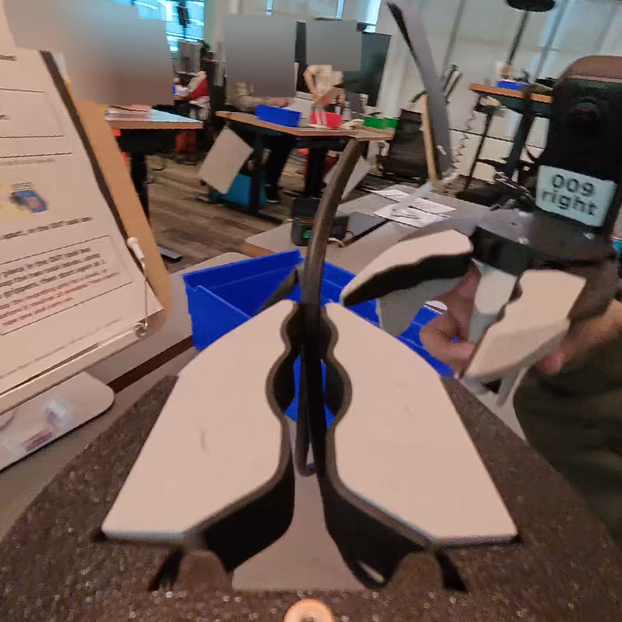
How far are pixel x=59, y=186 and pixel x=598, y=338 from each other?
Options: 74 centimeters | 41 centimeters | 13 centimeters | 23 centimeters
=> 41 centimeters
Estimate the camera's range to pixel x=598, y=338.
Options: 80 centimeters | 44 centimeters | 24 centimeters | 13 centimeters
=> 24 centimeters
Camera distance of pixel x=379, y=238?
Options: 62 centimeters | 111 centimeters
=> 111 centimeters
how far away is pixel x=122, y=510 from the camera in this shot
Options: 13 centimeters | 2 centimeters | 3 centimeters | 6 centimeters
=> 6 centimeters
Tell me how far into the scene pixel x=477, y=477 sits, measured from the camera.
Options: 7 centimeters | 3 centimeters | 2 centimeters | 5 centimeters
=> 7 centimeters
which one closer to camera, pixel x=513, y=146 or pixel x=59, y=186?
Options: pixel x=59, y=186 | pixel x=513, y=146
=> pixel x=59, y=186
